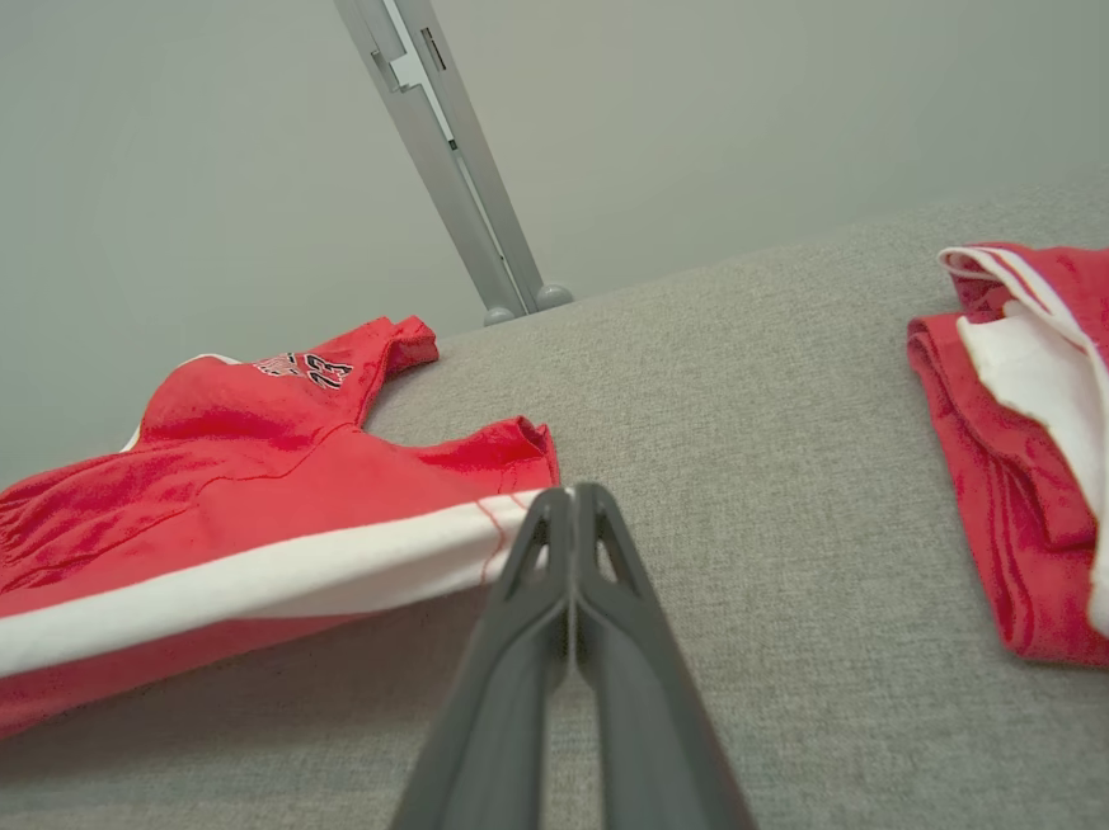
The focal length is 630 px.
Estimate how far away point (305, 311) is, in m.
0.741
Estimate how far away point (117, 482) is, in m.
0.297
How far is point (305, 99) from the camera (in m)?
0.589
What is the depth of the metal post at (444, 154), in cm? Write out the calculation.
Physical size ≈ 7.6 cm
Edges: (415, 168), (484, 136)
Size in pixels = sqrt((484 - 415)^2 + (168 - 136)^2) = 76 px
Depth = focal length * physical size / size in pixels = 630 * 7.6 / 76 = 63.0 cm
